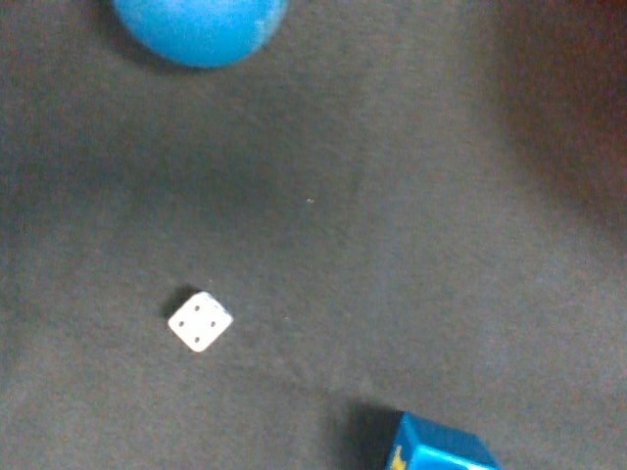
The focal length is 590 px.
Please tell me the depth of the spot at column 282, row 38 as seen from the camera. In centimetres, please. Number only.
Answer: 23.8
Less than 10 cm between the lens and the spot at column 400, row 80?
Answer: no
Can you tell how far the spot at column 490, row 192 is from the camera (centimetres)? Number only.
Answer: 23.6
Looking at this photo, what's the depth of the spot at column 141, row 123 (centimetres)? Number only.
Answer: 23.9
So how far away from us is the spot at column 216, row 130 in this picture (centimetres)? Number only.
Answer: 23.8
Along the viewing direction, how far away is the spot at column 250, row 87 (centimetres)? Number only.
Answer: 23.8
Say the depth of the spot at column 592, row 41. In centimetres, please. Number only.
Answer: 23.5
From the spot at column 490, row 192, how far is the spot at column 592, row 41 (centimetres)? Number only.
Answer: 7.1
